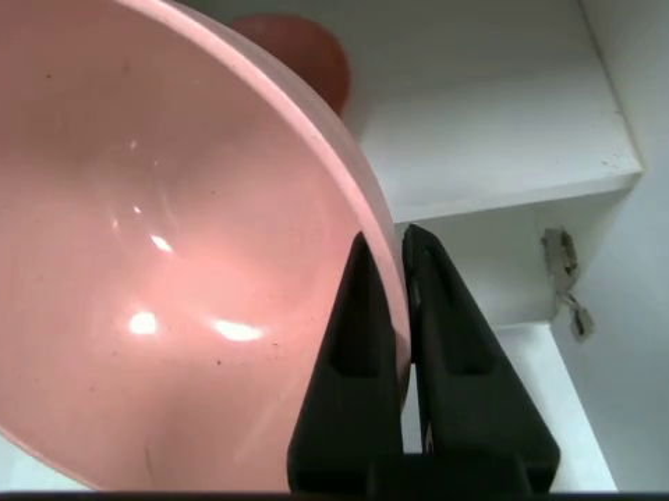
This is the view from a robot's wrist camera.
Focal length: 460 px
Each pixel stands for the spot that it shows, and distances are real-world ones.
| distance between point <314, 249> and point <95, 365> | 9 cm |
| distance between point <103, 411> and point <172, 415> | 2 cm |
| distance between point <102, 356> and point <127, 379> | 1 cm |
